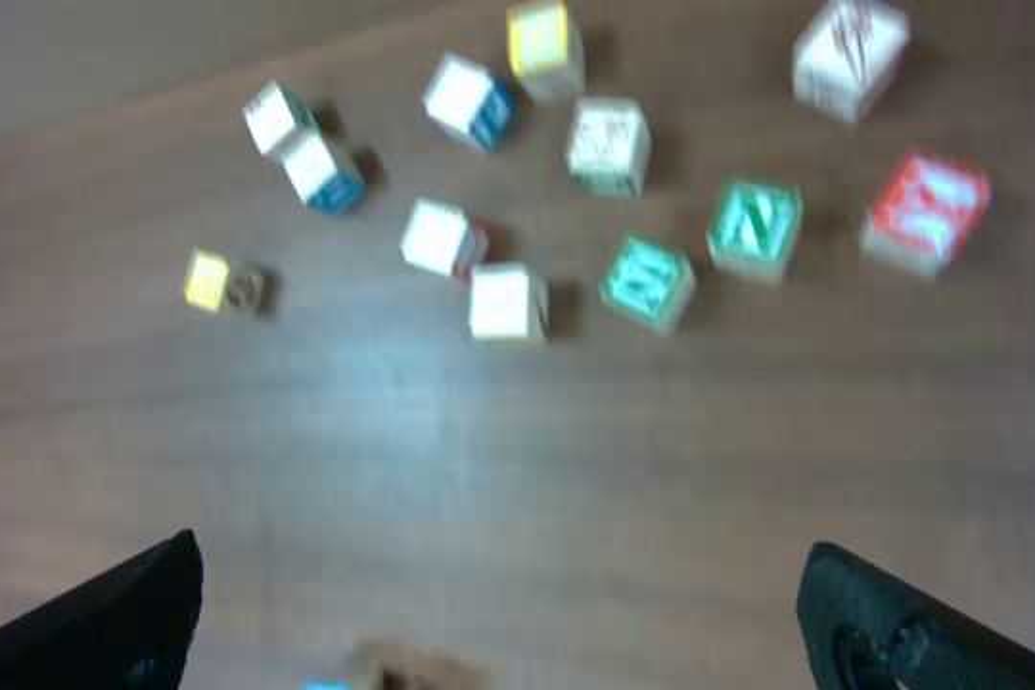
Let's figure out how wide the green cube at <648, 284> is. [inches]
Approximately 1.5 in.

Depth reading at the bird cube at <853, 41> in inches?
Its depth is about 9.8 in.

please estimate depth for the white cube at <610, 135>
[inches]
Close to 11.3 in.

